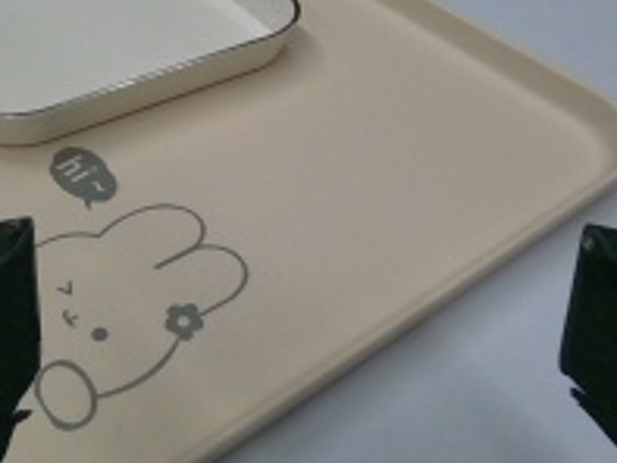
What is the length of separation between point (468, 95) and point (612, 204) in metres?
0.07

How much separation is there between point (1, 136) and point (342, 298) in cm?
13.5

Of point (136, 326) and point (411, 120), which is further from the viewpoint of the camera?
point (411, 120)

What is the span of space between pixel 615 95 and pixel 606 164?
5.4 centimetres

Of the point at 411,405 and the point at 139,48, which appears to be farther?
the point at 139,48

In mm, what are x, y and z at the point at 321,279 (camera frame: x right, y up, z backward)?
(3, -15, -208)

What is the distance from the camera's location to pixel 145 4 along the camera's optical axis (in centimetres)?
31.1

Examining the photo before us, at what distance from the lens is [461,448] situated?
0.18 meters

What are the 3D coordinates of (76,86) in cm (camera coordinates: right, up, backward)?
(-9.3, 5.9, -26.3)

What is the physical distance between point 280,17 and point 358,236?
128 millimetres

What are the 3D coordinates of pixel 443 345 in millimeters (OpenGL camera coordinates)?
(38, -32, -200)

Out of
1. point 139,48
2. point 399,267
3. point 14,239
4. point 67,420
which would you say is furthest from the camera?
point 139,48

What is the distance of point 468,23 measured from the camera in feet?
0.99

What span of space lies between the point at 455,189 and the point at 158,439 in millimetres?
132

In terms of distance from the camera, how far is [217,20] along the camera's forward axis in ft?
1.00

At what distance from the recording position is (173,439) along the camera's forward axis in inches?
6.67

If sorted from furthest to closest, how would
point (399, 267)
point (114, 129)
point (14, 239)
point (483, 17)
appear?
point (483, 17) > point (114, 129) > point (399, 267) > point (14, 239)

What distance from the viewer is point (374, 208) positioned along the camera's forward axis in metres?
0.23

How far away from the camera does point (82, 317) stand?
190 mm

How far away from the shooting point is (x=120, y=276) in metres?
0.20

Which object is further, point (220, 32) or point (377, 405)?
point (220, 32)

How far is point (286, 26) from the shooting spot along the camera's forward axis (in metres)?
0.28

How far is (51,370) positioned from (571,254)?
16.4cm
